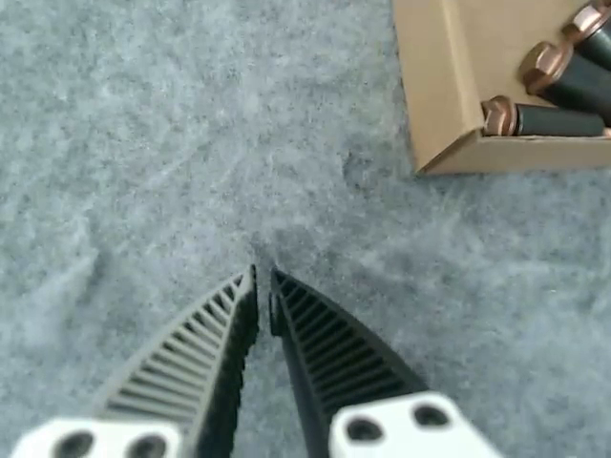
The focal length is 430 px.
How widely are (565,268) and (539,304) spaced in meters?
0.02

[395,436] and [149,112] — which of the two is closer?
[395,436]

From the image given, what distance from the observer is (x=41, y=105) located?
156 mm

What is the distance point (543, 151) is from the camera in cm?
14.2

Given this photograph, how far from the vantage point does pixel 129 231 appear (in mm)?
147

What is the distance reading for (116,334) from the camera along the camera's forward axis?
139 millimetres

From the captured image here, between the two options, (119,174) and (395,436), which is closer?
(395,436)

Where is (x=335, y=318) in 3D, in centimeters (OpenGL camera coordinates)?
(0.8, -2.1, -10.3)

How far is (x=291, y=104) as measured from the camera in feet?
0.54

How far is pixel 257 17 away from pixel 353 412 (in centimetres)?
15.6

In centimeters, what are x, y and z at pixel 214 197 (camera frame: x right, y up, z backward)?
(-3.2, 1.2, -15.3)

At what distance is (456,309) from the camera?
15.1 centimetres

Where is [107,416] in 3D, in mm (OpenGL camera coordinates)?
(-35, -33, -76)

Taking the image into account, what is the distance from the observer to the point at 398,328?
14.8 cm

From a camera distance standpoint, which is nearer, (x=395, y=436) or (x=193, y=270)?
(x=395, y=436)

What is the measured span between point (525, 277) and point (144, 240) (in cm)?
13.5

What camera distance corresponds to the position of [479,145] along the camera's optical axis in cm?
13.0

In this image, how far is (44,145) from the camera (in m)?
0.15

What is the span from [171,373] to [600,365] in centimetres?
14.7

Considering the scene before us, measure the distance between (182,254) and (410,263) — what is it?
79 mm

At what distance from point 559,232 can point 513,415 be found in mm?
68
